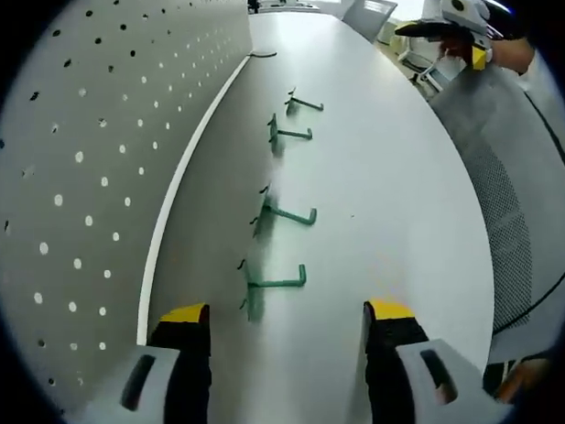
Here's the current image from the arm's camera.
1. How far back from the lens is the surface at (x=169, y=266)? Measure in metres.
roughly 0.133 metres
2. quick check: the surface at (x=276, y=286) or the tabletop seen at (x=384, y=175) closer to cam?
the surface at (x=276, y=286)
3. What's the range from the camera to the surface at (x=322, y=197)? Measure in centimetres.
roughly 15.7 centimetres
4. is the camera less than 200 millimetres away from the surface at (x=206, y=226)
yes
